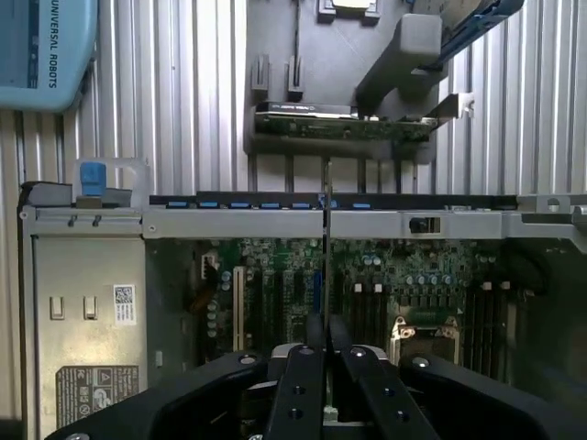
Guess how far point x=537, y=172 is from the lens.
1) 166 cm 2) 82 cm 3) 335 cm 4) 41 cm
4
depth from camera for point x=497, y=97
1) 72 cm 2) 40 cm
2
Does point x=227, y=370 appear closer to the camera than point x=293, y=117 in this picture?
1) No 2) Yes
2
